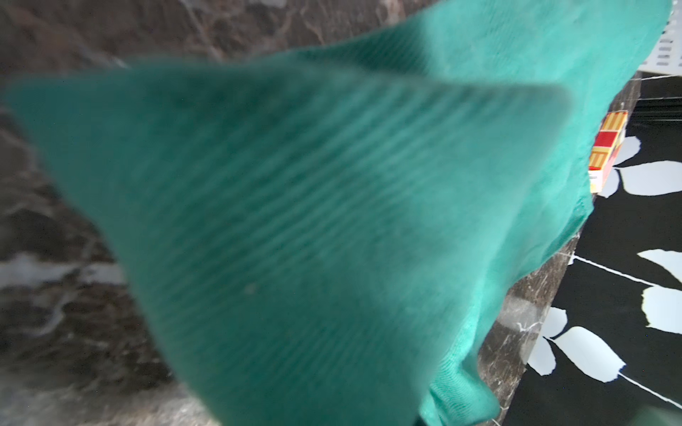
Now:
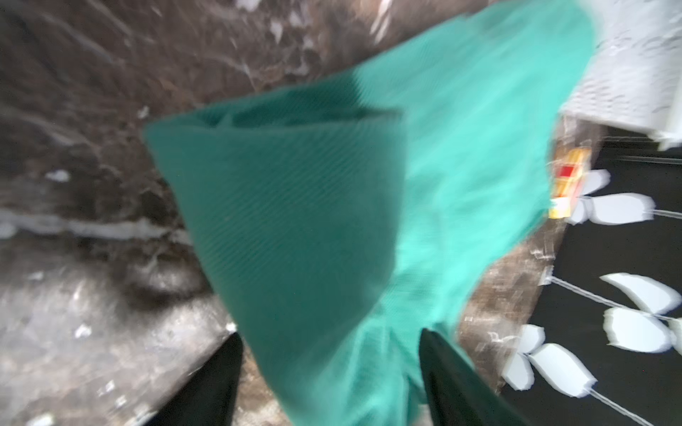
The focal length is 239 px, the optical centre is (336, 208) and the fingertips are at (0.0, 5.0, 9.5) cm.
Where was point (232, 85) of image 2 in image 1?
[155, 19]
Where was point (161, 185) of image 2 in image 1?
[46, 198]
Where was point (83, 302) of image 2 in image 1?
out of view
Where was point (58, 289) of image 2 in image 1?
out of view
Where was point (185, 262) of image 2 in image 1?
[115, 308]
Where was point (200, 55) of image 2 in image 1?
out of view
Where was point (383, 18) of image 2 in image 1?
out of view
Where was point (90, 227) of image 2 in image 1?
out of view
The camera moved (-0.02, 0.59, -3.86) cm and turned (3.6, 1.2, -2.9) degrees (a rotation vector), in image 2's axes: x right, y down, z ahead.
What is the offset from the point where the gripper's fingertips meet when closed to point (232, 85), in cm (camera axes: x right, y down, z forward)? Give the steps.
Match in image 1: (155, 19)
Lens distortion: small
Without the rotation = (155, 19) rotated by (-3.6, -1.2, 2.9) degrees = (165, 31)
Disparity in x = 165 - 232 = -67 px
Pixels from centre = 165 - 336 = -171 px
Depth = (focal length * move right - pixels from centre * move ahead) / disparity = (239 * (-0.02) - (-171) * (-3.86)) / (-67) = (-4.78 - 660.06) / (-67) = -664.84 / (-67) = 9.9 cm
Right of the camera ~ -4.3 cm
Down from the camera ~ -4.8 cm
Offset = (right, down, depth) - fingertips = (-4.3, -4.8, 9.9) - (0.0, 5.0, 9.5) = (-4.3, -9.8, 0.4) cm
If I closed now, would that point be between the fingertips? no
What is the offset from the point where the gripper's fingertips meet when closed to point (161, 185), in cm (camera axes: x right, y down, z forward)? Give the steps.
Match in image 1: (46, 198)
Lens distortion: small
Without the rotation = (46, 198) rotated by (-3.6, -1.2, 2.9) degrees = (35, 198)
Disparity in x = 35 - 161 = -126 px
Pixels from centre = 35 - 336 = -301 px
Depth = (focal length * move right - pixels from centre * move ahead) / disparity = (239 * (-0.02) - (-301) * (-3.86)) / (-126) = (-4.78 - 1161.86) / (-126) = -1166.64 / (-126) = 9.3 cm
Right of the camera = (x - centre x) * depth / focal length = (161 - 336) * 9.3 / 239 = -6.8 cm
Down from the camera = (y - centre y) * depth / focal length = (185 - 208) * 9.3 / 239 = -0.9 cm
Offset = (right, down, depth) - fingertips = (-6.8, -0.9, 9.3) - (0.0, 5.0, 9.5) = (-6.8, -5.9, -0.2) cm
If I closed now, would that point be between the fingertips? no
